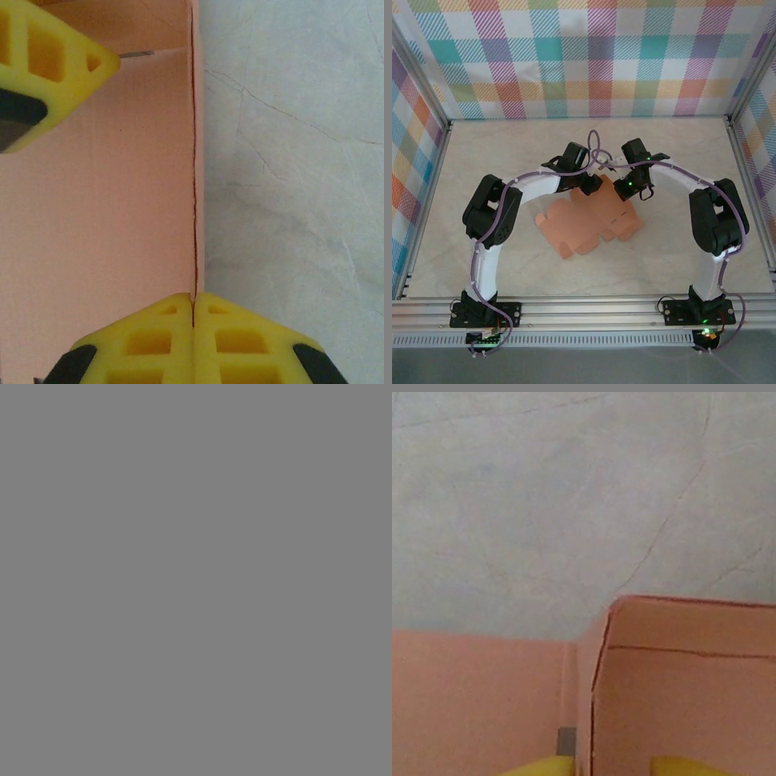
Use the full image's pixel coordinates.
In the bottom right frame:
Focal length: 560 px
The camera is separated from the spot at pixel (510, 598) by 0.14 m.
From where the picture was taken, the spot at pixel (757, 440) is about 0.16 m away.
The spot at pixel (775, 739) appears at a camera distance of 0.13 m.
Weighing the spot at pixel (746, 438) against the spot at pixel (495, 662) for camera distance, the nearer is the spot at pixel (495, 662).
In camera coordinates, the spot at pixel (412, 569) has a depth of 0.14 m.
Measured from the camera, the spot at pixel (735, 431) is 0.16 m away.
